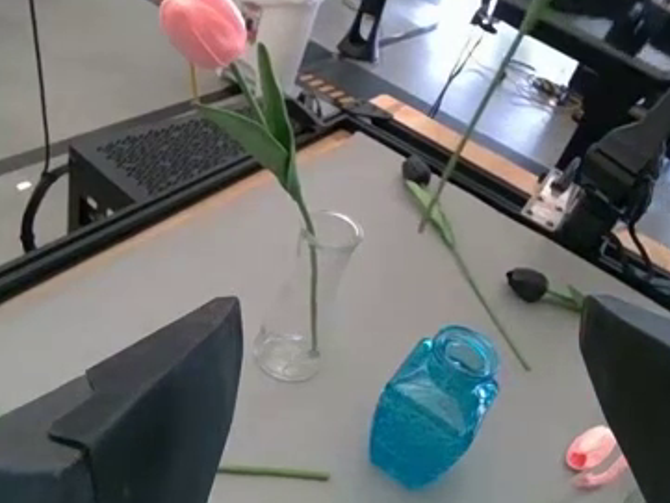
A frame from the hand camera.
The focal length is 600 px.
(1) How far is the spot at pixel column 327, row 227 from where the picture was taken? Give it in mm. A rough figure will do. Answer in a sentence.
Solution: I'd say 439 millimetres.
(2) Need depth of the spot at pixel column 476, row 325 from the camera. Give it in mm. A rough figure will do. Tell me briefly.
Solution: About 615 millimetres from the camera.
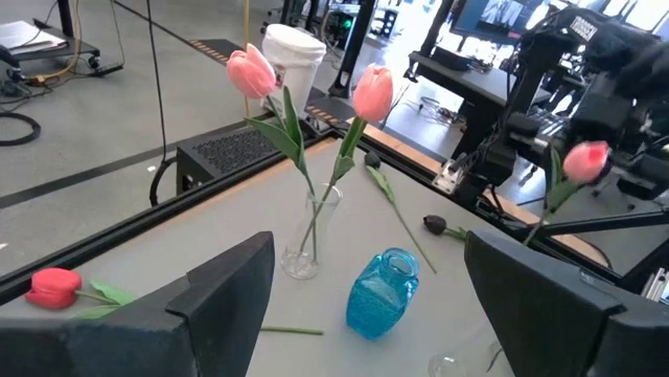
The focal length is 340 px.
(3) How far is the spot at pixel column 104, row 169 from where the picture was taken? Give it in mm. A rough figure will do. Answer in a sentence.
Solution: I'd say 1692 millimetres.
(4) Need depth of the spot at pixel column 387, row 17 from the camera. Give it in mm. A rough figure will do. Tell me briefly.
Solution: About 5113 millimetres from the camera.
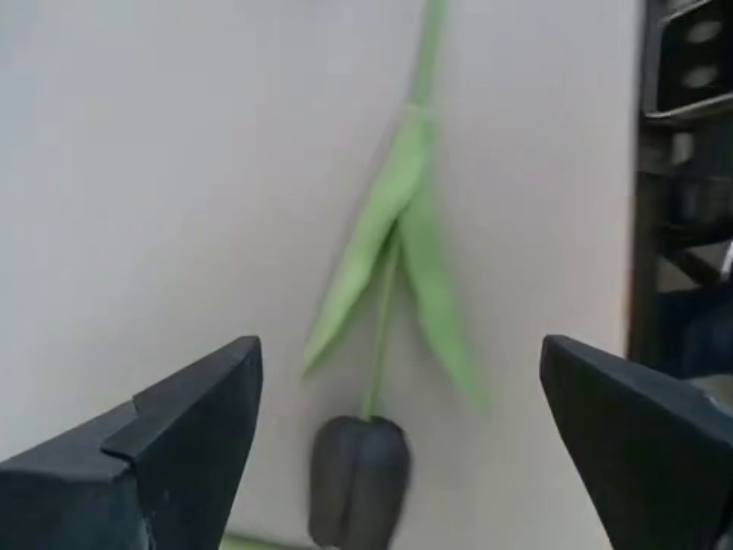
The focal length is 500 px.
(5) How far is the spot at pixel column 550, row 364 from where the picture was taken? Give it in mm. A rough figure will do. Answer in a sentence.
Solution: I'd say 107 millimetres.
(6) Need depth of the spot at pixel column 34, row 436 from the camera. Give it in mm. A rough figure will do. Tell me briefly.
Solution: About 146 millimetres from the camera.
